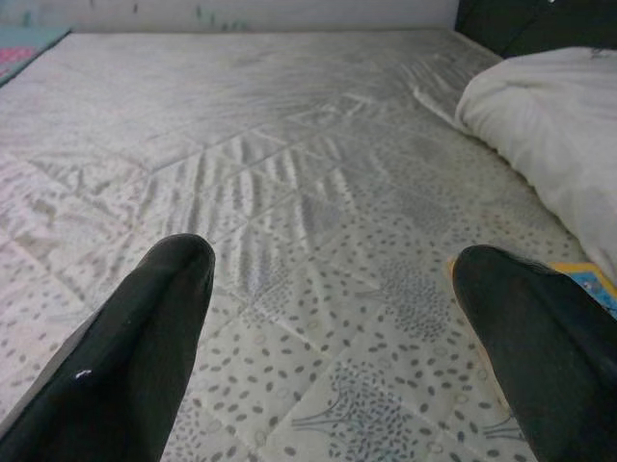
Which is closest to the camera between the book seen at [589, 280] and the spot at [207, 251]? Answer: The spot at [207, 251]
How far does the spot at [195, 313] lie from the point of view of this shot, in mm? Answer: 91 millimeters
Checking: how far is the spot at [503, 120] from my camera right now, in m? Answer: 0.605 meters
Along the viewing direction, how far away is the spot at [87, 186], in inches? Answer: 22.1 inches
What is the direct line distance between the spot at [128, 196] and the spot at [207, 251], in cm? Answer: 49.9 centimeters
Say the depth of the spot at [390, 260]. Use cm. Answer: 45.2 centimeters
